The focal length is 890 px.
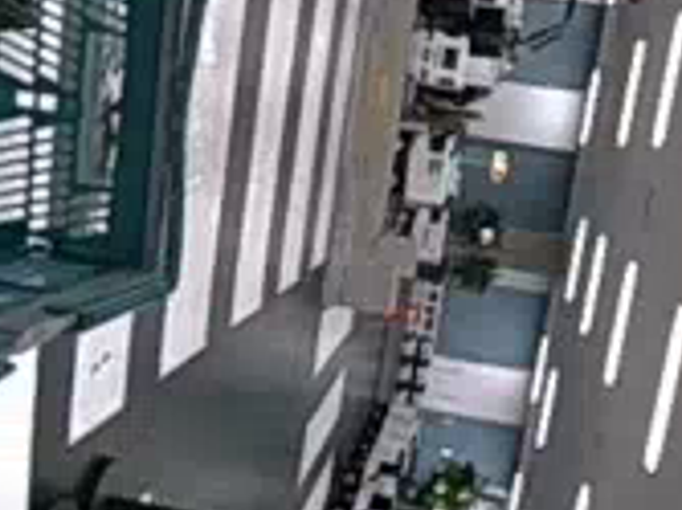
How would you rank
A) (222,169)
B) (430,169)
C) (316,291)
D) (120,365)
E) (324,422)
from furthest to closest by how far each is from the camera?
(430,169) > (324,422) > (316,291) > (222,169) > (120,365)

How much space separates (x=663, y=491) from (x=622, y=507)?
44.78 inches

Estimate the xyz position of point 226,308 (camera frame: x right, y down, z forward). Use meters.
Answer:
(-0.529, 0.250, 4.144)

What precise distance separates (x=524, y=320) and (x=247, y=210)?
8159mm

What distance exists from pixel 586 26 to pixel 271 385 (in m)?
7.805

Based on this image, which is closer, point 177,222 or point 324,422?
point 177,222

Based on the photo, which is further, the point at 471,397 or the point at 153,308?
the point at 471,397

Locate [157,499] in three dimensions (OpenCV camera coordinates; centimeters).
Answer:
(-75.1, 100.8, 361.4)

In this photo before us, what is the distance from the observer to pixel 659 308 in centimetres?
725.2

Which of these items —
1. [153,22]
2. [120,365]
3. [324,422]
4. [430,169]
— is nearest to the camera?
[153,22]

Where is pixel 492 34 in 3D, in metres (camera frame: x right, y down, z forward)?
(1.644, -2.389, 9.660)

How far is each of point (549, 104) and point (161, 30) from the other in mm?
11543

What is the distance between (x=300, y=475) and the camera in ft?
23.819

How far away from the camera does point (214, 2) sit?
129.57 inches

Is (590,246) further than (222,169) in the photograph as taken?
Yes

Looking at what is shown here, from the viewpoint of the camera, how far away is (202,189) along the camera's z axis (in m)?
3.499

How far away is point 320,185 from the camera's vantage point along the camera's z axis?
234.46 inches

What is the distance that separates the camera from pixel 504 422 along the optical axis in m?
11.700

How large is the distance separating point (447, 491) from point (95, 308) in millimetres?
10784

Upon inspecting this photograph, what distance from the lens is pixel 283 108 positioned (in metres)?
4.581

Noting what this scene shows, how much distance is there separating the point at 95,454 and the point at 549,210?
9.636 meters

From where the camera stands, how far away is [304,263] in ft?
19.246

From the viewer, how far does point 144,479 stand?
339.5 cm
